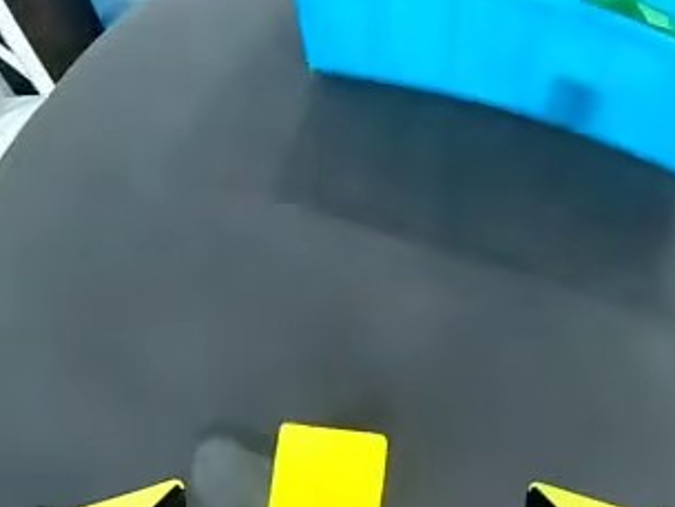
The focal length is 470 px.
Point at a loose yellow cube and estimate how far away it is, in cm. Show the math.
Position in the image: (326, 479)
Opposite edges: (270, 477), (384, 490)
Span in the image = √((384 − 270)² + (490 − 477)²) = 115 px
Physical span ≈ 3.2 cm
Depth = focal length × physical span ÷ span in the image = 470 × 3.2 ÷ 115 = 13.1 cm
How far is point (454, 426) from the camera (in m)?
0.15
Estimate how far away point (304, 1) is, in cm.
17.7
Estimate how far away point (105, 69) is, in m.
0.25
